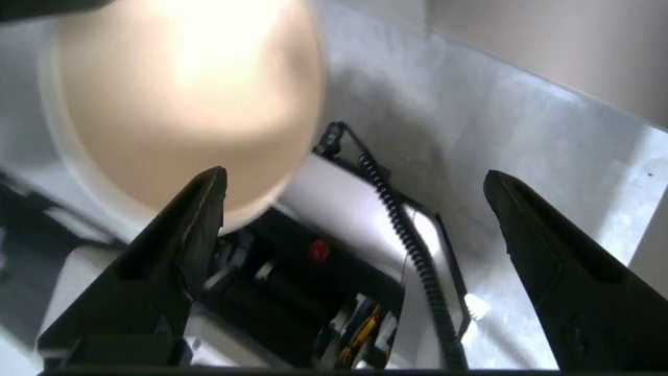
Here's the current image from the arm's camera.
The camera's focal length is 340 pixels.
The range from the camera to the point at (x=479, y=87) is 62.5 cm.
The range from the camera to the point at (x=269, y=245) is 55.0 cm.
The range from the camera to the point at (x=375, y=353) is 56.4 cm.
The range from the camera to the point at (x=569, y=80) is 47.0 cm.
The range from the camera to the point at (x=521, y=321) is 67.3 cm.
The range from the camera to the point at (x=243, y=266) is 57.6 cm.
